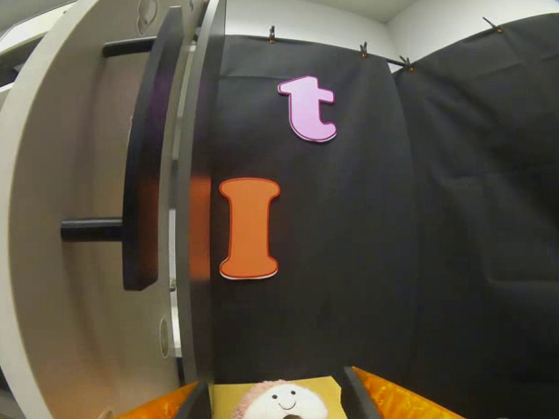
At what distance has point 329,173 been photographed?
916 mm

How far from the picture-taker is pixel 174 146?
0.320 metres

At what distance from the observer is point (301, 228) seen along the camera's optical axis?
2.834ft

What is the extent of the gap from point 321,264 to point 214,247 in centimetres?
32.5

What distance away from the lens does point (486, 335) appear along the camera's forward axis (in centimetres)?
65.0

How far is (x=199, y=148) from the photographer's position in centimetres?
37.3

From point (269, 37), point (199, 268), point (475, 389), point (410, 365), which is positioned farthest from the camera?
point (269, 37)

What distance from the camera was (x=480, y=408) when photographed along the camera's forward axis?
0.547 metres

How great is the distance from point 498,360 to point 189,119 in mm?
1024

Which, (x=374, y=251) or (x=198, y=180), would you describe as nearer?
(x=198, y=180)

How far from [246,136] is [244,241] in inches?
14.57

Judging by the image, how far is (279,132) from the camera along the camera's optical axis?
0.907 meters

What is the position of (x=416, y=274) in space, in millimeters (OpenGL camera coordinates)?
(483, -240, -915)

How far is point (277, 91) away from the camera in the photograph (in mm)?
938

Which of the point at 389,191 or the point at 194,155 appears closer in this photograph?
the point at 194,155

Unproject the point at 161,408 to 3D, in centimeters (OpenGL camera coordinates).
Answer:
(-5.2, -9.8, -9.2)

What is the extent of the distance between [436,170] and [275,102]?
624 millimetres

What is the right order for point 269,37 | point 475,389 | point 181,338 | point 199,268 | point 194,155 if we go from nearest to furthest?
point 181,338, point 194,155, point 199,268, point 475,389, point 269,37

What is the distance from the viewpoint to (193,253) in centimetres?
33.3

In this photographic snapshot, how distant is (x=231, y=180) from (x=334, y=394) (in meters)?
0.772

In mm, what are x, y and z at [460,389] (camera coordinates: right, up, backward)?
(626, -635, -646)

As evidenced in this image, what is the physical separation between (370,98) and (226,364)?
117.4cm

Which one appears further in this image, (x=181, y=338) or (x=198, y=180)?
(x=198, y=180)
